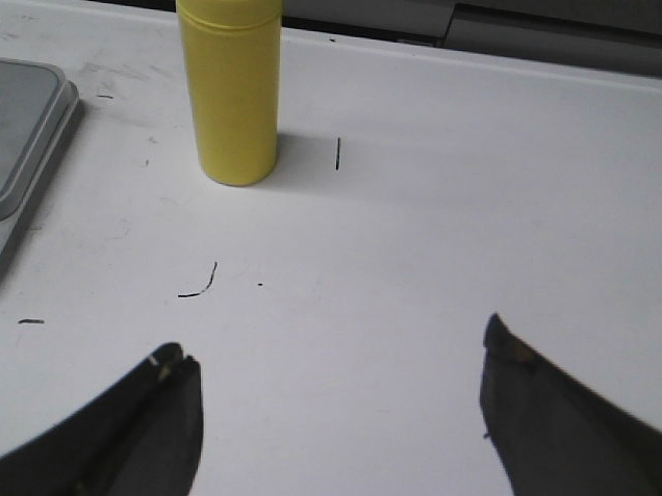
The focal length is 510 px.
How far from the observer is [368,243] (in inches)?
15.69

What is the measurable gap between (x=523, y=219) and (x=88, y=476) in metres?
0.41

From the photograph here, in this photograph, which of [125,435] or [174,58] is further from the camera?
[174,58]

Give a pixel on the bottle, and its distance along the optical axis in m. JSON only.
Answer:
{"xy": [232, 85], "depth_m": 0.324}

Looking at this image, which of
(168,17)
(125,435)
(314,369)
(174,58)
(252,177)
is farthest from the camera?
(168,17)

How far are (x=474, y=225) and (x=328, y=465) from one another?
220 millimetres

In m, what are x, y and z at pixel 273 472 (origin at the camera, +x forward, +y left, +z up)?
(0.303, 0.034, -0.131)

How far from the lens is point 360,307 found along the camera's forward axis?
1.207 feet

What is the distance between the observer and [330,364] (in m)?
0.34

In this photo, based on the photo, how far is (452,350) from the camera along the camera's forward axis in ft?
1.18

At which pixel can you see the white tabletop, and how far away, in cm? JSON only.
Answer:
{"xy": [198, 288], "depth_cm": 36.1}

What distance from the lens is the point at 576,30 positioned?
526 millimetres

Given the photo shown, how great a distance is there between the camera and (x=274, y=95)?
0.35 metres

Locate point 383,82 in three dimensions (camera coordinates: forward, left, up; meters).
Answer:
(0.504, -0.052, 0.164)

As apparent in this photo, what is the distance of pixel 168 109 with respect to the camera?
449 mm

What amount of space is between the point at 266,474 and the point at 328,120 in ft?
0.98

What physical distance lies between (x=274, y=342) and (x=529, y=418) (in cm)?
26.6

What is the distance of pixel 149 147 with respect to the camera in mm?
423

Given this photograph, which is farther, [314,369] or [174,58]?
[174,58]
